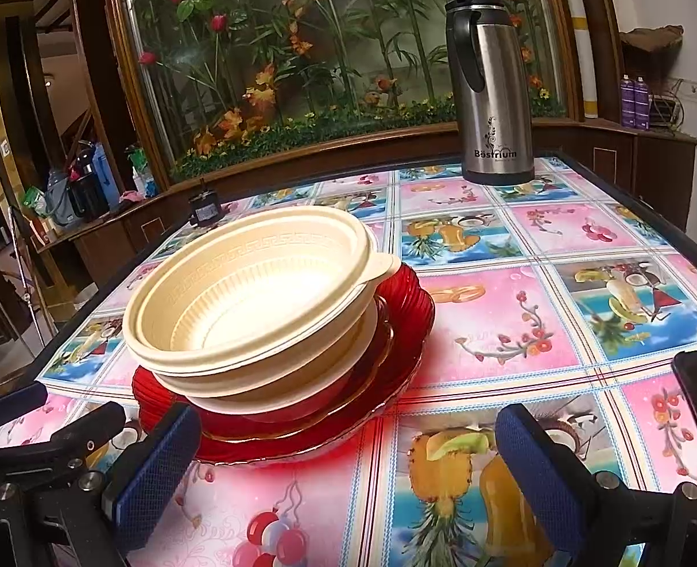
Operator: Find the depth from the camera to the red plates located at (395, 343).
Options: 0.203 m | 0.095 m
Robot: 0.203 m
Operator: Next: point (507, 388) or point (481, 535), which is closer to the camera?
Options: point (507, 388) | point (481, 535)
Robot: point (481, 535)
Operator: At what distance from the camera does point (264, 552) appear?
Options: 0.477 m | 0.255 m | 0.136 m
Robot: 0.136 m
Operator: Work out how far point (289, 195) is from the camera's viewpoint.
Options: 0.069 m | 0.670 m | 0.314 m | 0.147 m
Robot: 0.670 m
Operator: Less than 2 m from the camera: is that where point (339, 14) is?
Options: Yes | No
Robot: Yes
